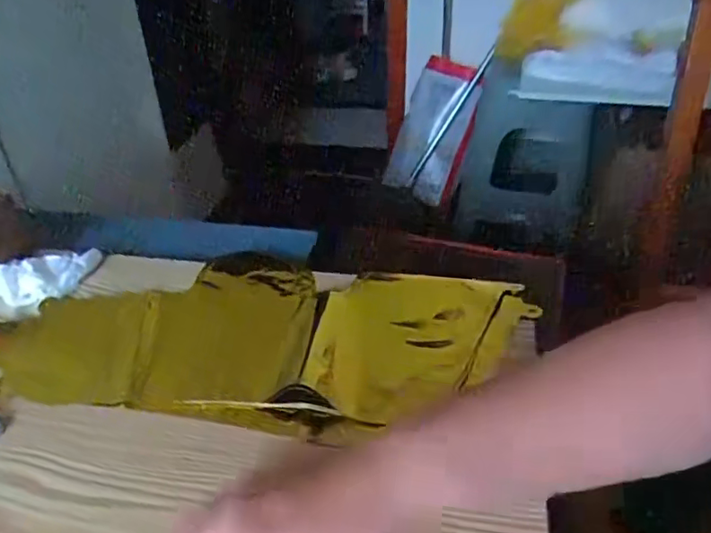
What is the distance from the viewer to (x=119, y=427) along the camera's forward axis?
403 mm

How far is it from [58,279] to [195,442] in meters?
0.25

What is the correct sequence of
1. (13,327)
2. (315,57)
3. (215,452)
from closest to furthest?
(315,57) < (215,452) < (13,327)

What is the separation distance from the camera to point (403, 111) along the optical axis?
1.269 feet

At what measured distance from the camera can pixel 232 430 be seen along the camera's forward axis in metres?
0.40

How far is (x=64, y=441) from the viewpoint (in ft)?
1.31

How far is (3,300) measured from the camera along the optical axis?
52.3cm

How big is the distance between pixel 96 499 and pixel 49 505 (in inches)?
1.16

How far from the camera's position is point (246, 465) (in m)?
0.37

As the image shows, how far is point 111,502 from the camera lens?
35.9cm

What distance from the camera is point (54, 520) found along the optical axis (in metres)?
0.35

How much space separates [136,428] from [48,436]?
2.54 inches

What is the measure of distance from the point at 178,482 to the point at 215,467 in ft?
0.08

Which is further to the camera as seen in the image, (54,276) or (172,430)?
(54,276)

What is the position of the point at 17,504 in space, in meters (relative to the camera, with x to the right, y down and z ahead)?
(-0.216, 0.152, 0.359)

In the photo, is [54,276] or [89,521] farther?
[54,276]

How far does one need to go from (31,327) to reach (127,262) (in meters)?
0.11

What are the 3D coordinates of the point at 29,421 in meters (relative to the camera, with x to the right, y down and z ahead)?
(-0.239, 0.113, 0.411)

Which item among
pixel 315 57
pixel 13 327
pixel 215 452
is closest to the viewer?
pixel 315 57

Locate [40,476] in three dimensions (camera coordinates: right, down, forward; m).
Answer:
(-0.210, 0.140, 0.376)

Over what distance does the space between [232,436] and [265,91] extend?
236 millimetres

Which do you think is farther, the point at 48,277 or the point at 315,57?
the point at 48,277

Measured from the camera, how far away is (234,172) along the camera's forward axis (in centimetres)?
49.2
